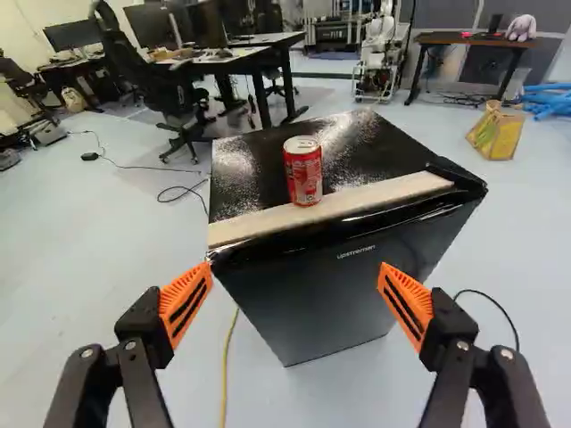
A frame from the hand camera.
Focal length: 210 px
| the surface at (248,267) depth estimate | 33.1 cm |
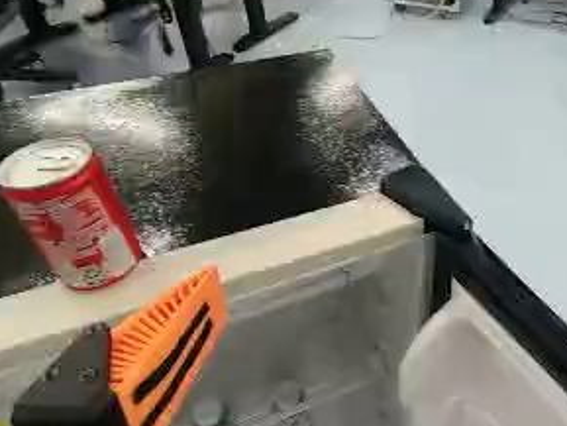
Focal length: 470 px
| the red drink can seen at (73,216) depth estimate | 35.3 cm |
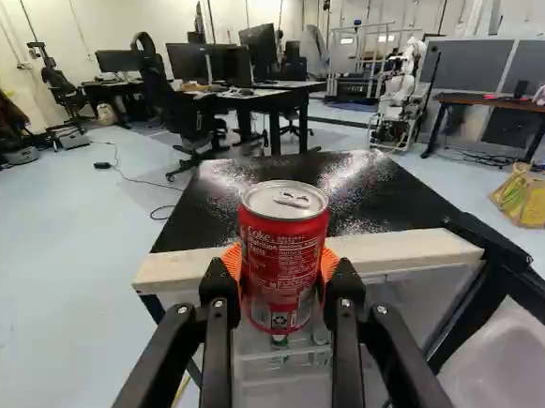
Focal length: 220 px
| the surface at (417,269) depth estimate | 27.6 cm |
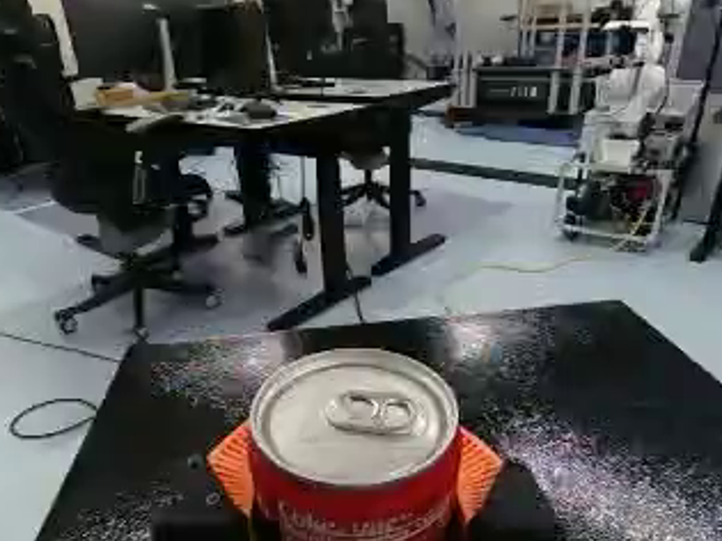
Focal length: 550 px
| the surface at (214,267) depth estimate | 277.1 cm |
